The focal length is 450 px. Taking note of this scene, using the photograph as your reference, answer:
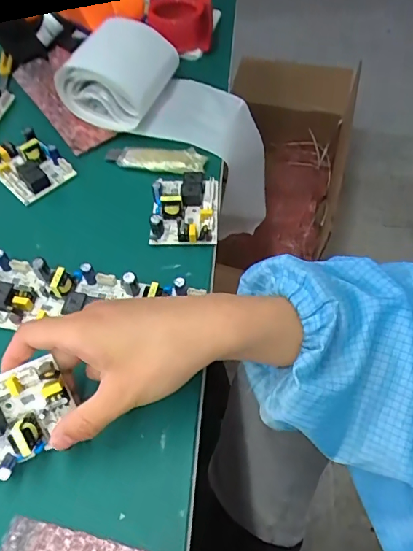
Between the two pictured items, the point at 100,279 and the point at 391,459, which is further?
the point at 100,279

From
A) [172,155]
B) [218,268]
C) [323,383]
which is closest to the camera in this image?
[323,383]

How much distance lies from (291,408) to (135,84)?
427 mm

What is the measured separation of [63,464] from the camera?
0.313m

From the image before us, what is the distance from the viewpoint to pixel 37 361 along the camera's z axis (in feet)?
1.019

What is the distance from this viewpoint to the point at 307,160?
5.819 ft

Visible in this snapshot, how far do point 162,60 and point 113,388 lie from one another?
41.4cm

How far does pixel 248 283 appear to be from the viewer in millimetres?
352

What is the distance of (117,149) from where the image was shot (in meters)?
0.497

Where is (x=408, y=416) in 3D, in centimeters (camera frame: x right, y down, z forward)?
(13.3, 9.2, 29.7)

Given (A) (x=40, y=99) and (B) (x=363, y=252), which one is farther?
(B) (x=363, y=252)

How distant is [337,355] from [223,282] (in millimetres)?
926

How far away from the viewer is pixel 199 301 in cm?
29.6

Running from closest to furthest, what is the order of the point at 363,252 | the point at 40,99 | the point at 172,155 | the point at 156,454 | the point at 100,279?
1. the point at 156,454
2. the point at 100,279
3. the point at 172,155
4. the point at 40,99
5. the point at 363,252

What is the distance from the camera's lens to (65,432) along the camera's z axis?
28.3 cm

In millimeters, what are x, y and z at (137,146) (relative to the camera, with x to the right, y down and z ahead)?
(-75, -139, 493)

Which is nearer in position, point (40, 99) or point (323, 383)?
point (323, 383)

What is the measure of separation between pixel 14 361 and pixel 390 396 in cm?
25.4

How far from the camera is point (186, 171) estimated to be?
46.5cm

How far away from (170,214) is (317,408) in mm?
230

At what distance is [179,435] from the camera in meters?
0.323

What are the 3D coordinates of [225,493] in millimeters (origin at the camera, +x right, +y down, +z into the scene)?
(29, 338, 698)

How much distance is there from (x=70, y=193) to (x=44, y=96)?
13.6 cm
